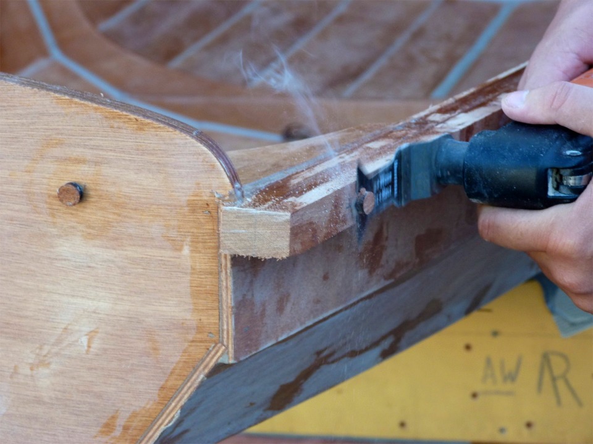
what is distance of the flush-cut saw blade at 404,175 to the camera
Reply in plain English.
The depth of the flush-cut saw blade at 404,175 is 932 mm.
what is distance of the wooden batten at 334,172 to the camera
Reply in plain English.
The depth of the wooden batten at 334,172 is 876 mm.
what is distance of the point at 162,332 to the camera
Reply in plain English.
The depth of the point at 162,332 is 858 mm.
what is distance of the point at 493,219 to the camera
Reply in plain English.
The depth of the point at 493,219 is 965 mm.
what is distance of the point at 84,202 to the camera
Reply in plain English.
The depth of the point at 84,202 is 850 mm.
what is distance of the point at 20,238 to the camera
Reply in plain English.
The depth of the point at 20,238 is 875 mm.
